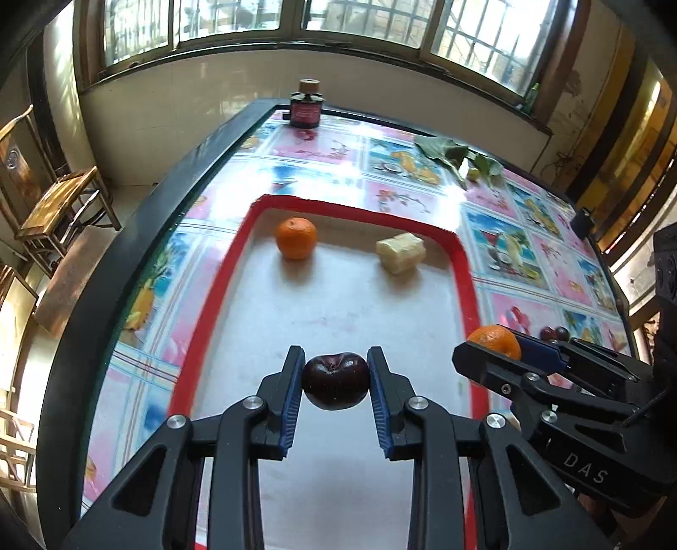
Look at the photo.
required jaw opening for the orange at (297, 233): 3.3 cm.
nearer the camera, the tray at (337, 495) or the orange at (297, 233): The tray.
